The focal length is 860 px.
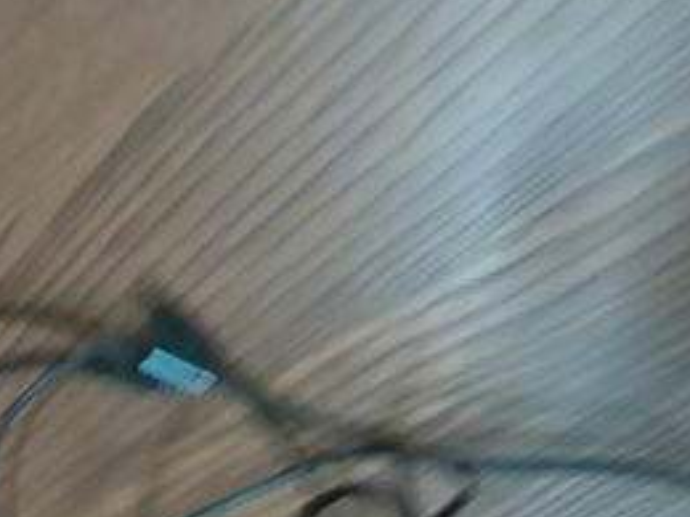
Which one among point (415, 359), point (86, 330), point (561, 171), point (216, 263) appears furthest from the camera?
point (86, 330)

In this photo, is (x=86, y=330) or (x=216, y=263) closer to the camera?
(x=216, y=263)

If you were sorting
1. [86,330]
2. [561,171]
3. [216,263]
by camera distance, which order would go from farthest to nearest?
[86,330] → [216,263] → [561,171]

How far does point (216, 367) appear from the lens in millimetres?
356

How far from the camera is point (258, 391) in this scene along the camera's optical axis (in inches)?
13.84

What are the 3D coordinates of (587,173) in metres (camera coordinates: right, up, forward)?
(0.085, 0.030, 0.296)

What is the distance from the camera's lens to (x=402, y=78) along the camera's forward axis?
0.31 m

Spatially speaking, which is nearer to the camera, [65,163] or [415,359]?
[415,359]

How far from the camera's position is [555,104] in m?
0.30

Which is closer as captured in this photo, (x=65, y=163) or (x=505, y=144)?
(x=505, y=144)

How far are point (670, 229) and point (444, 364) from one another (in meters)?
0.10

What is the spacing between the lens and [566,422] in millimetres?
312

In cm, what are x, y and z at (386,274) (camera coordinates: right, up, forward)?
(1.6, -0.6, 32.6)

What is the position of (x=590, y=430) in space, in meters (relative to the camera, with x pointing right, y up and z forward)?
(0.089, -0.062, 0.309)

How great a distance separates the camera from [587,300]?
0.30m

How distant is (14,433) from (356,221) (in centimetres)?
19.1

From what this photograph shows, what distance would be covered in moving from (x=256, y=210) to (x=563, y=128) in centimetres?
12.2

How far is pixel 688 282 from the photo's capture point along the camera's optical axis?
0.29 metres

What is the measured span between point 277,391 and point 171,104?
0.12 meters

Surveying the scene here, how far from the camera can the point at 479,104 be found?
12.02 inches

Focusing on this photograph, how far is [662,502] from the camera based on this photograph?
304 millimetres

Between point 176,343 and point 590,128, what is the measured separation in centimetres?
18.6

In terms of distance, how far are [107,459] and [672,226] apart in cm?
25.3
